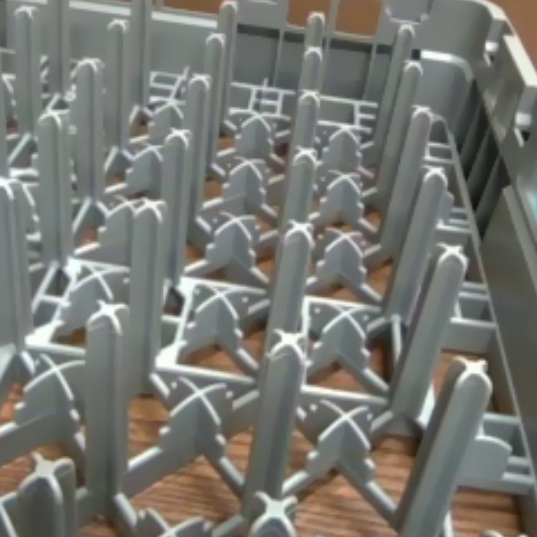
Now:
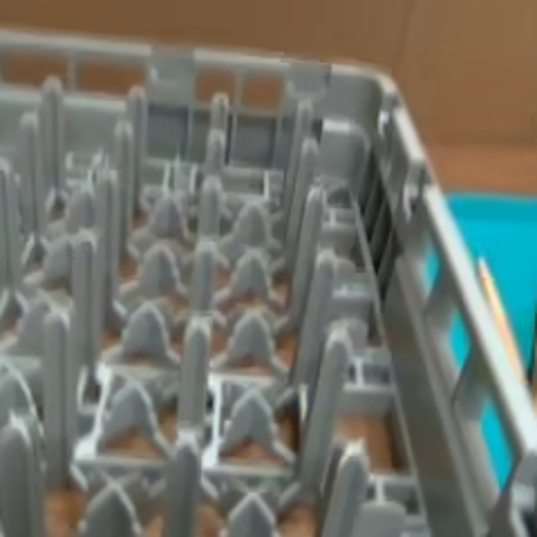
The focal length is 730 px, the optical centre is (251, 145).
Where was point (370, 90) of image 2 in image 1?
[477, 17]
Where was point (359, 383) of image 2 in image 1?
[457, 317]
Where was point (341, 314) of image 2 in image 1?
[435, 248]
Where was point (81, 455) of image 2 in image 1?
[162, 364]
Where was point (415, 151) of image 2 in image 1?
[528, 78]
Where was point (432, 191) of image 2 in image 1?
out of view
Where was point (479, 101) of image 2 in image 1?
out of view
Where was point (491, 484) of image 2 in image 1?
out of view
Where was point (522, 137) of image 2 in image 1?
out of view
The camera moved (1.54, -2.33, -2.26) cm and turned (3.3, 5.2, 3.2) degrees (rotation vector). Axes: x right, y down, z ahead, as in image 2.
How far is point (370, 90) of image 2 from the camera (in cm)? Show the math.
In image 1: (477, 17)
Lens distortion: small
Corrected for the turn = (477, 17) rotated by (-3.3, -5.2, -3.2) degrees = (399, 52)
Parallax in y = 52 − 90 = -38 px
Pixels from centre = 52 − 145 = -93 px
Depth = (focal length × move down − pixels from centre × move ahead) / parallax = (730 × (-2.33) − (-93) × (-2.26)) / (-38) = (-1700.9 − 210.18) / (-38) = -1911.08 / (-38) = 50.3 cm
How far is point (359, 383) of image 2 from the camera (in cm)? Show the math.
In image 1: (457, 317)
Lens distortion: small
Corrected for the turn = (457, 317) rotated by (-3.3, -5.2, -3.2) degrees = (400, 348)
Parallax in x = 400 − 359 = 41 px
Pixels from centre = 400 − 251 = 149 px
Depth = (focal length × move right − pixels from centre × move ahead) / parallax = (730 × 1.54 − 149 × (-2.26)) / 41 = (1124.2 − (-336.74)) / 41 = 1460.94 / 41 = 35.6 cm
